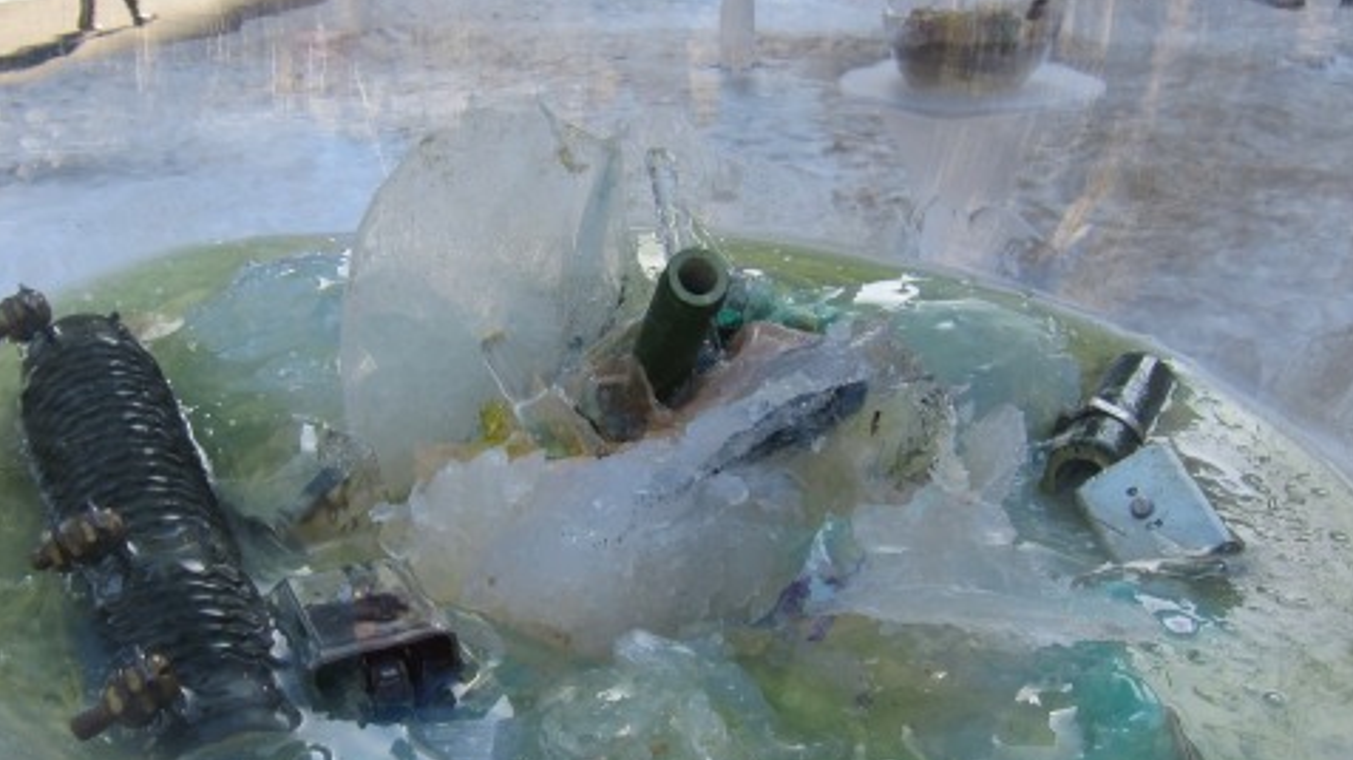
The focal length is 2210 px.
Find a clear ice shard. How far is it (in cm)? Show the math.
Pixel: (477, 279)
Edges: (370, 443), (577, 129)
Size in the image = √((577 - 370)² + (443 - 129)²) = 376 px
Real size ≈ 10.9 cm
Distance = focal length · real size / size in the image = 2210 · 10.9 / 376 = 64.1 cm
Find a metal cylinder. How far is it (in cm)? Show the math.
Pixel: (679, 319)
Edges: (656, 398), (704, 248)
Size in the image = √((704 - 656)² + (398 - 248)²) = 157 px
Real size ≈ 4.2 cm
Distance = focal length · real size / size in the image = 2210 · 4.2 / 157 = 59.1 cm
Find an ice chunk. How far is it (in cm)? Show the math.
Pixel: (645, 511)
Edges: (435, 591), (872, 409)
Size in the image = √((872 - 435)² + (591 - 409)²) = 473 px
Real size ≈ 11.9 cm
Distance = focal length · real size / size in the image = 2210 · 11.9 / 473 = 55.6 cm
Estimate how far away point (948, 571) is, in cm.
55.3
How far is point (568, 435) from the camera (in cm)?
59.5
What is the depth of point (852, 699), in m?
0.53
